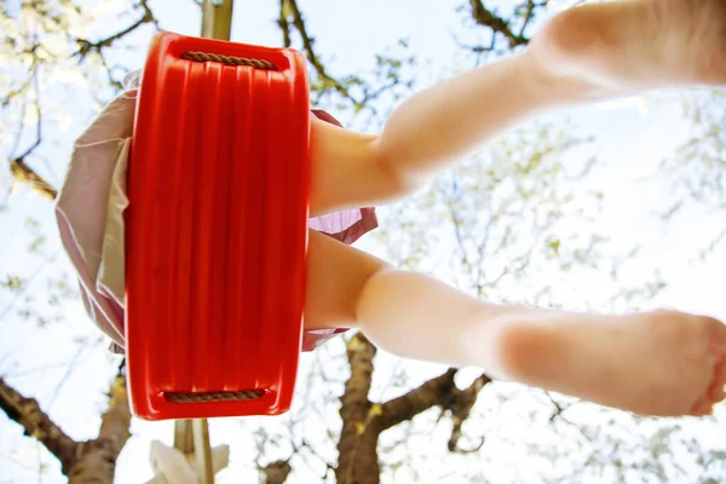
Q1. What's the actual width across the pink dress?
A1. 35.0 cm, roughly.

